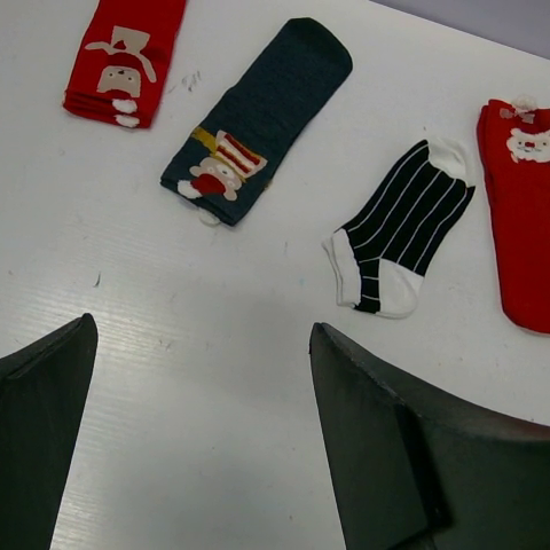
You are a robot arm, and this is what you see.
Q: For the black-and-white striped sock located at 380,252, the stationary target, which direction must the navy fabric sock located at 226,165 be moved horizontally in the image?
[1] left
[2] right
A: 2
Q: Does the navy fabric sock located at 226,165 measure narrower than 12 cm?
[1] Yes
[2] No
A: 1
Q: In the image, does the navy fabric sock located at 226,165 appear up or down from the black-and-white striped sock located at 380,252?
[1] down
[2] up
A: 2
